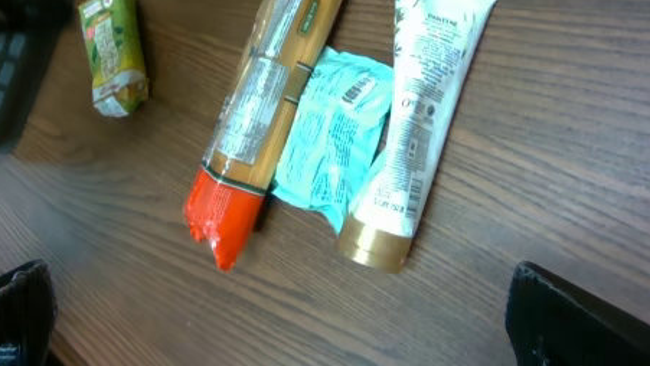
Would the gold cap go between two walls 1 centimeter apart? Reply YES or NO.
NO
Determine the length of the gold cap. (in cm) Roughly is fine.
About 4 centimeters
